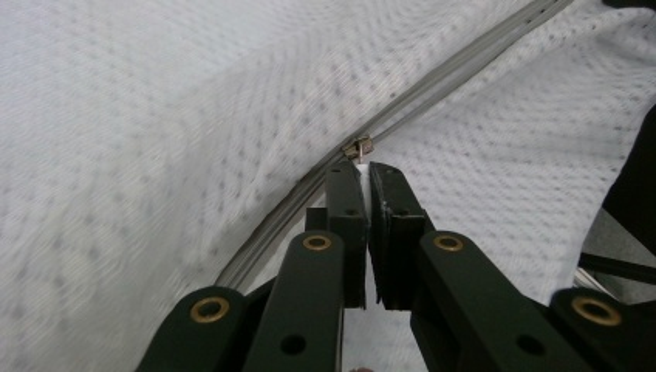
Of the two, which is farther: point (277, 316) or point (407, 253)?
point (407, 253)

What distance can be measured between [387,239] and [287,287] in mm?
27

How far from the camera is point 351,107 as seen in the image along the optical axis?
0.398 ft

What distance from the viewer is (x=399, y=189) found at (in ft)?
0.280

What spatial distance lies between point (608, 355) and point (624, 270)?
1323 mm

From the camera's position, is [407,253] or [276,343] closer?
[276,343]

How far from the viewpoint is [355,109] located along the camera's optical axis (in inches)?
4.79

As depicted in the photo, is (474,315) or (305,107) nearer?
(474,315)

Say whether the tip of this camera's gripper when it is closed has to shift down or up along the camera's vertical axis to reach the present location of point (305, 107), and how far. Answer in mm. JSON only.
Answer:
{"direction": "up", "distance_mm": 29}

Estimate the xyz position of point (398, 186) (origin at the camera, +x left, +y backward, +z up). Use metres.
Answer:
(-0.018, -0.087, 0.000)

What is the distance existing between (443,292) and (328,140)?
0.070 metres

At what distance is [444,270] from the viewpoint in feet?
0.205

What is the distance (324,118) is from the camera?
0.117 meters

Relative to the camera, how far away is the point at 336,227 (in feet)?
0.257

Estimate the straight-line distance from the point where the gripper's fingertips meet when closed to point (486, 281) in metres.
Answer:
0.056

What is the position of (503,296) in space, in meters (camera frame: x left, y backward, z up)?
(-0.030, -0.057, -0.019)

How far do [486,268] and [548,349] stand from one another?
0.019 meters

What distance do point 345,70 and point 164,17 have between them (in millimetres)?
97

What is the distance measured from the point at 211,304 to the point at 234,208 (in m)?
0.053

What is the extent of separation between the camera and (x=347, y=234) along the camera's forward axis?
0.259ft

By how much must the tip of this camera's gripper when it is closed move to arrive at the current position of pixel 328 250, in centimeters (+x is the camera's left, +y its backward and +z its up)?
(1.0, 4.2, -1.1)

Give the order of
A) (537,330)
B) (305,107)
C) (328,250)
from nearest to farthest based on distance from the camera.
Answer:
(537,330) → (328,250) → (305,107)

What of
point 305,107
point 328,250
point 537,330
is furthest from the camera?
point 305,107

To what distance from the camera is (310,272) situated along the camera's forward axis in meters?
0.064

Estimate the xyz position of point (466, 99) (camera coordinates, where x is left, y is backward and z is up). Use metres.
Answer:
(-0.069, -0.166, 0.043)

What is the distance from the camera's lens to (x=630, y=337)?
0.050 m

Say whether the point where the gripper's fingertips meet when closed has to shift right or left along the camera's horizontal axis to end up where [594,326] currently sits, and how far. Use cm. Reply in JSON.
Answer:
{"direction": "right", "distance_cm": 3.1}
